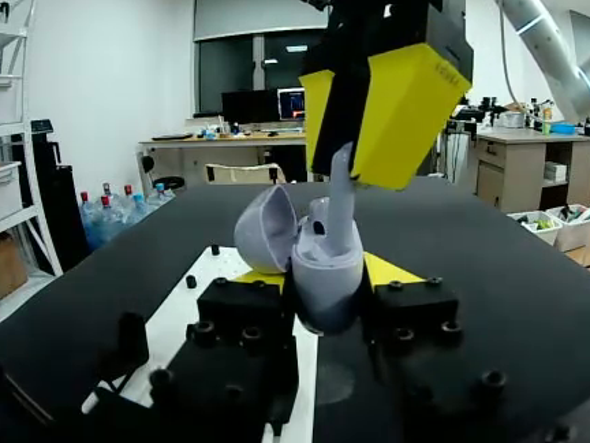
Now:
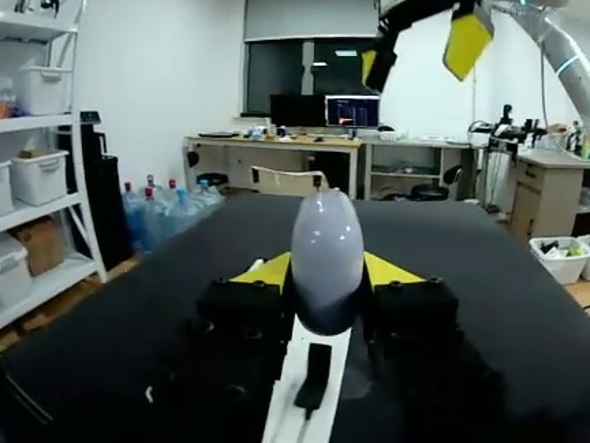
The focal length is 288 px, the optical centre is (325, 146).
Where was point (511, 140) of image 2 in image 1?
[469, 120]
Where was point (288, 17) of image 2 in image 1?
[238, 13]
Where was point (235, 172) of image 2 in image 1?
[191, 174]
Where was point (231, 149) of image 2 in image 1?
[186, 151]
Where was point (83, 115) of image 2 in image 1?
[35, 124]
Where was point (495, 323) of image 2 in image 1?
[488, 291]
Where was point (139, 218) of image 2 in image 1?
[97, 228]
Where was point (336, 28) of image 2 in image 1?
[286, 21]
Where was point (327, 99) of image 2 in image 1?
[279, 92]
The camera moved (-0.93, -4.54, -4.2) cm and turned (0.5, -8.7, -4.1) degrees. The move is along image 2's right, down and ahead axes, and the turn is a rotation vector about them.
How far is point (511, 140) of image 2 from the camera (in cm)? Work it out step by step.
Same point in image 1: (469, 120)
Lens distortion: too large to triangulate
Estimated depth ≈ 180.7 cm
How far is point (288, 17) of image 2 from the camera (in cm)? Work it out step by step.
Same point in image 1: (238, 13)
Lens distortion: too large to triangulate
Estimated depth ≈ 304.1 cm
